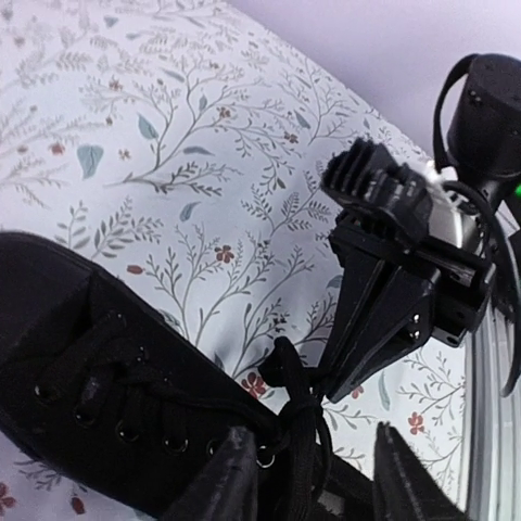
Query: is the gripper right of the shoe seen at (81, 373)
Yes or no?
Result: yes
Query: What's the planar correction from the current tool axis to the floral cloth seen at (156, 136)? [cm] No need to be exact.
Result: left by 12 cm / up by 6 cm
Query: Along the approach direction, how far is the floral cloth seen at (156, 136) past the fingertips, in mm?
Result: 211 mm
